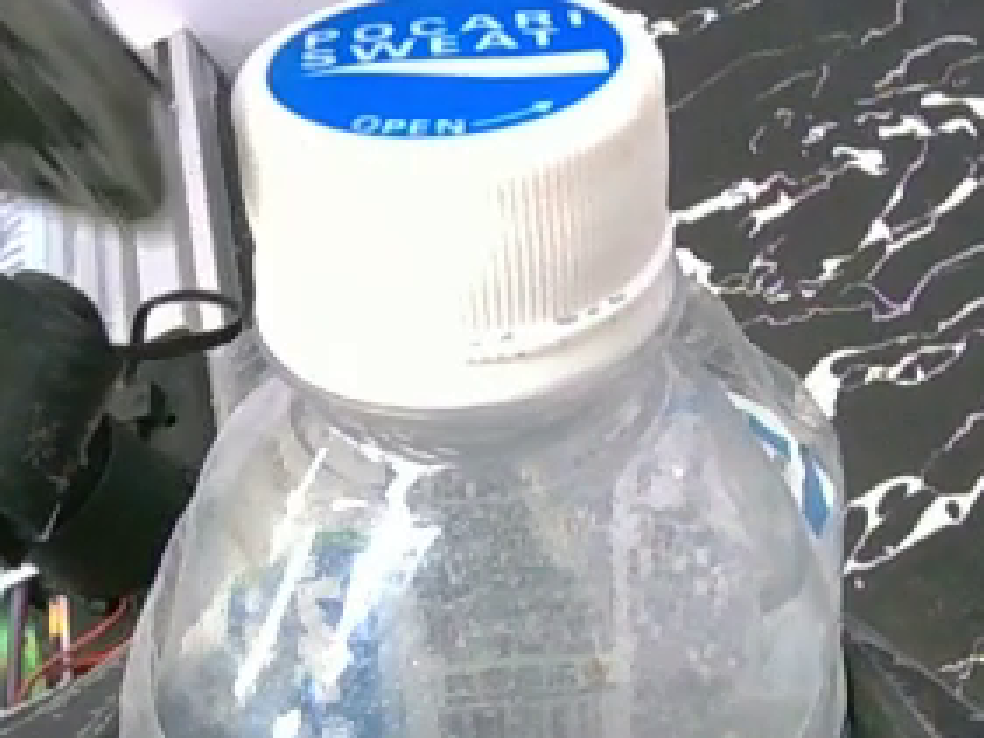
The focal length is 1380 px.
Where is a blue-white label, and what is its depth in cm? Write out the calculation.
Location: (435, 61)
Edges: (271, 64), (618, 64)
Size in the image = 618 - 271 = 347 px
Physical size ≈ 2.3 cm
Distance from the camera = focal length · physical size / size in the image = 1380 · 2.3 / 347 = 9.1 cm
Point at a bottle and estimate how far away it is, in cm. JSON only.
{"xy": [481, 690], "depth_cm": 9.6}
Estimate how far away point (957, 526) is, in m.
0.430
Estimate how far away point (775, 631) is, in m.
0.104
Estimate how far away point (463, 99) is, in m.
0.086
